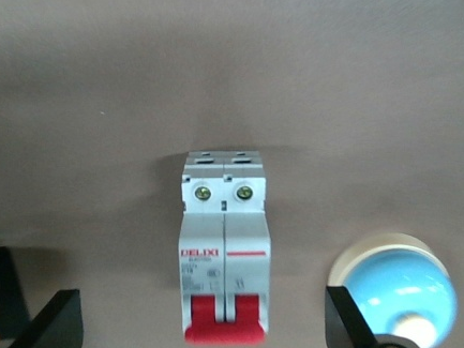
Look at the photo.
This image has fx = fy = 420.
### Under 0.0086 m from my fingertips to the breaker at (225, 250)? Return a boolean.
False

